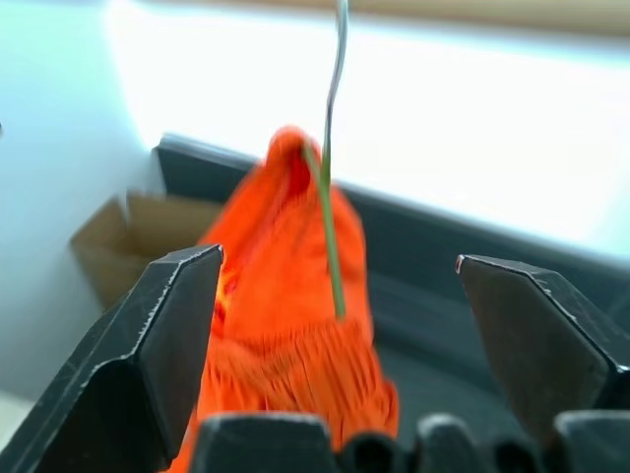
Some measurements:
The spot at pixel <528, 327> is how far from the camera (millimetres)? roughly 75 mm
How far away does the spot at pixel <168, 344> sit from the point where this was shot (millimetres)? roughly 66 mm
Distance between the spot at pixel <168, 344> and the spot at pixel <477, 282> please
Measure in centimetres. roughly 7.2 cm
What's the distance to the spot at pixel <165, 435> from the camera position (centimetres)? roughly 6.6 cm
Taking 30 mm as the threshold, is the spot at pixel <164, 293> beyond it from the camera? yes
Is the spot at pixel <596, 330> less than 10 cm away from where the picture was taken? yes
